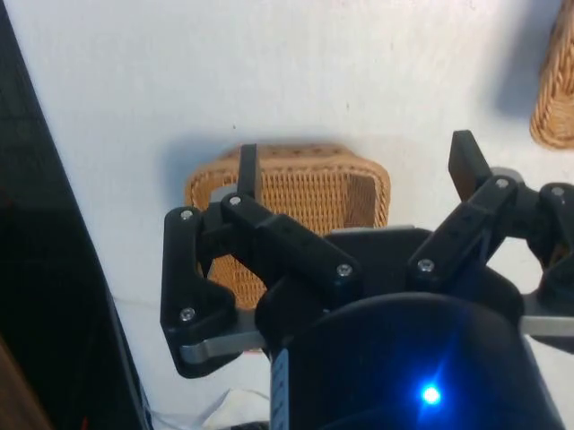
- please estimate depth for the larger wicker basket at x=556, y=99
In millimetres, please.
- 457 mm
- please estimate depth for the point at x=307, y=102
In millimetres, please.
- 525 mm
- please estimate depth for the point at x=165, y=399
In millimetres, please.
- 893 mm
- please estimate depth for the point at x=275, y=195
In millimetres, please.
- 591 mm
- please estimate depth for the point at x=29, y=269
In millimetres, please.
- 1503 mm
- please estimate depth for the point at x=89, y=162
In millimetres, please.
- 568 mm
